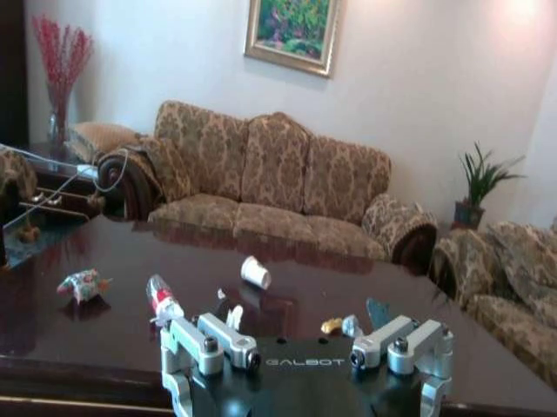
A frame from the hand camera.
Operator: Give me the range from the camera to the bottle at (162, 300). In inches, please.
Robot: 31.0 inches
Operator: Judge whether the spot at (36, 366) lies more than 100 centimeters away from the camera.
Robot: no
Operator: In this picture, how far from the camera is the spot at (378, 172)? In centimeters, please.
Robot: 253.1 centimeters
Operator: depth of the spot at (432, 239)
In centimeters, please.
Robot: 200.3 centimeters
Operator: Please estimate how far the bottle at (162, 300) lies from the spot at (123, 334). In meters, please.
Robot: 0.111 meters
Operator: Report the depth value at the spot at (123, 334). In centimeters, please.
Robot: 72.7 centimeters
